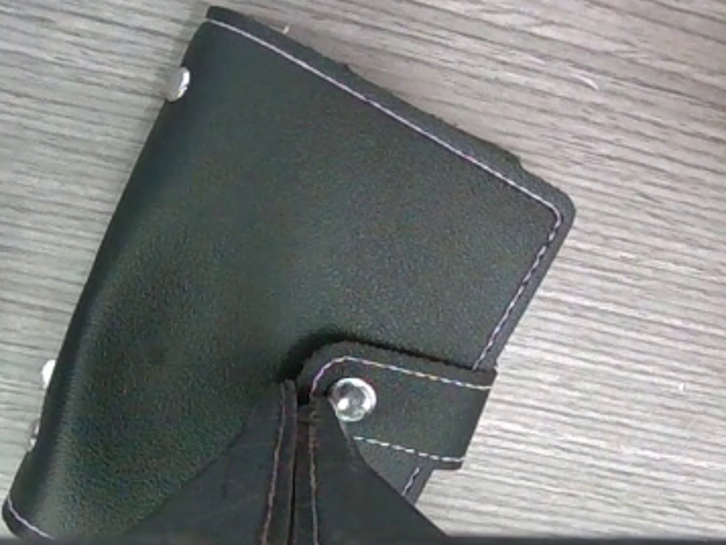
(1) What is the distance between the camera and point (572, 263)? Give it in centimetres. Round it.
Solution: ~18 cm.
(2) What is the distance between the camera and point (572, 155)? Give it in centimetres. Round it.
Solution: ~17 cm.
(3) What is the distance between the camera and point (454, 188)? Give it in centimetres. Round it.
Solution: ~15 cm.
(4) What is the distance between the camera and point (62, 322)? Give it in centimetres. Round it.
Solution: ~16 cm.
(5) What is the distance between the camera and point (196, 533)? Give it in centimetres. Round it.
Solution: ~8 cm.
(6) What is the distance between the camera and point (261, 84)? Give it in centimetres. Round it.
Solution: ~15 cm.
